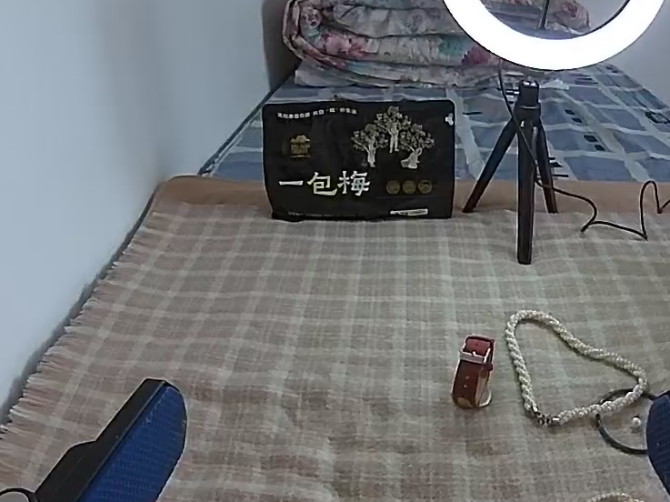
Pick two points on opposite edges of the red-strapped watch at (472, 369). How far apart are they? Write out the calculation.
Actual span ≈ 5.7 cm
Opposite edges: (469, 409), (476, 335)
Span in pixels = sqrt((476 - 469)^2 + (409 - 335)^2) = 74 px
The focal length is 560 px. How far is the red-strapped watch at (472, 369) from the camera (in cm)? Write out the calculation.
Depth = focal length * actual span / span in pixels = 560 * 5.7 / 74 = 43.1 cm
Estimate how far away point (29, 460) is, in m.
0.340
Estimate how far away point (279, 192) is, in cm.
68.9
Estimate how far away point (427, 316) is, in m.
0.538
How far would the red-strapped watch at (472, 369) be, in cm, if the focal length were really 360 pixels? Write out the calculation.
Depth = focal length * actual span / span in pixels = 360 * 5.7 / 74 = 27.7 cm
